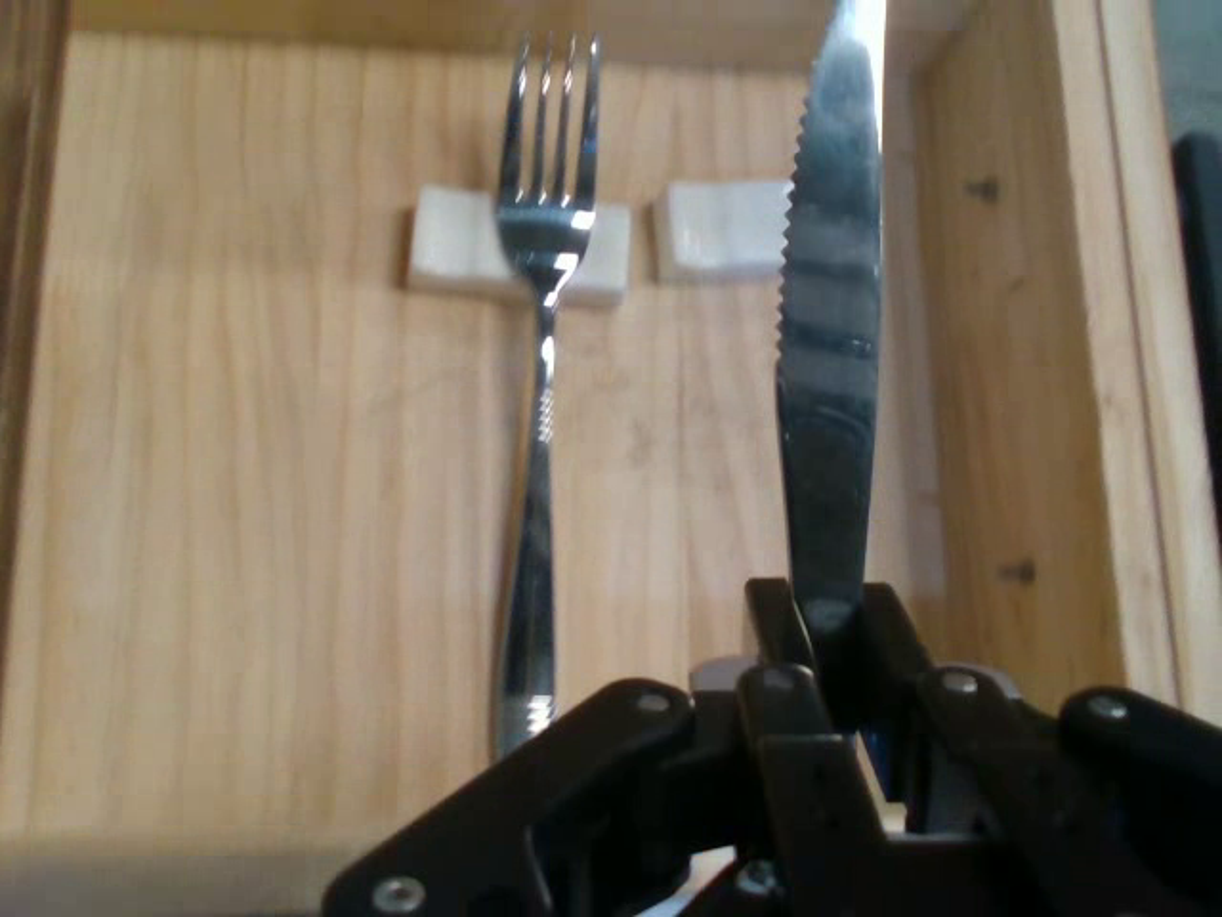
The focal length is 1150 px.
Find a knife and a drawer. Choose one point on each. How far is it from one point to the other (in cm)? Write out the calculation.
Knife: pixel (833, 237), depth ≈ 16.7 cm
Drawer: pixel (256, 447), depth ≈ 37.8 cm
Offset across the image ≈ 15.0 cm
Depth offset = 37.8 - 16.7 = 21.1 cm
Distance = √(offset across the image² + depth offset²) = √(15.0² + 21.1²) = 25.9 cm
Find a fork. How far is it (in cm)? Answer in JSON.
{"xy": [545, 224], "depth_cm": 38.7}
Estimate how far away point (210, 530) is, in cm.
36.9
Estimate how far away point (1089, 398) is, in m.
0.34
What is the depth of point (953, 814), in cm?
12.3
